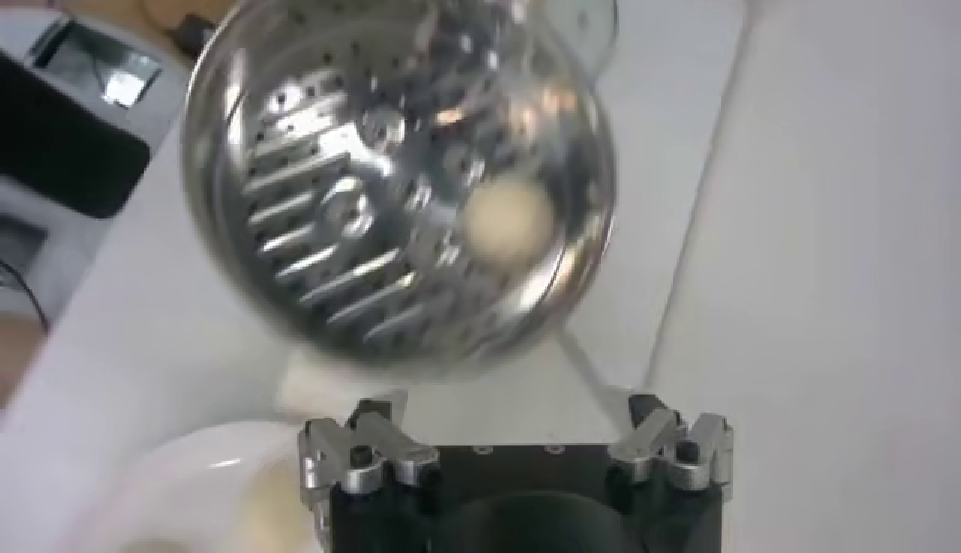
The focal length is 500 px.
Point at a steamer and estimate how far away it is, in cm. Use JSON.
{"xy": [374, 181], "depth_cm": 39.8}
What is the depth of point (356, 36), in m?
0.381
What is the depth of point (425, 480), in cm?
14.6
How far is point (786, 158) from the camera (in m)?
0.712
